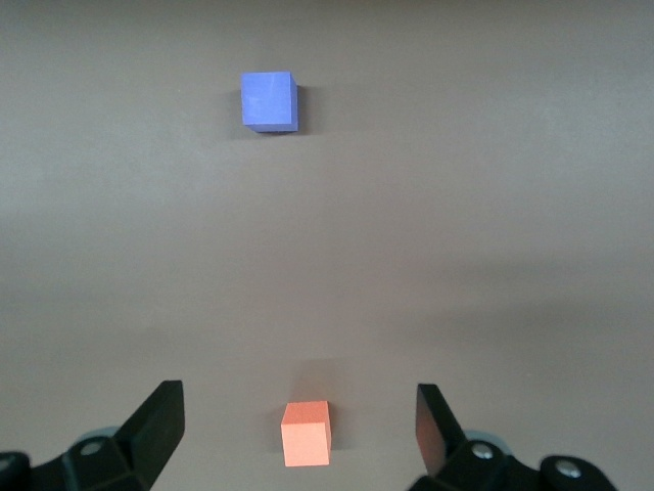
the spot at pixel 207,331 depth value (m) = 0.575
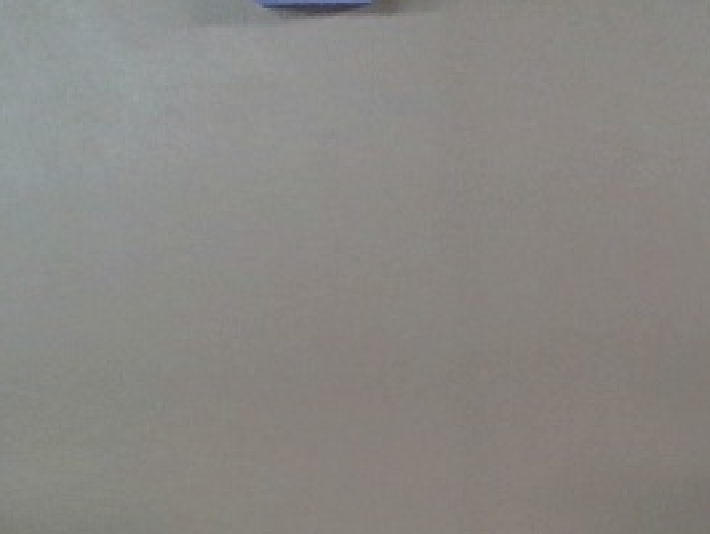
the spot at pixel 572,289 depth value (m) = 0.538
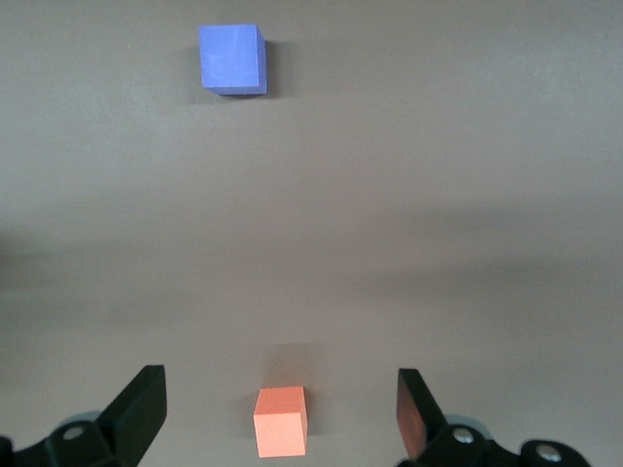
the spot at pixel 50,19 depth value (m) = 0.450
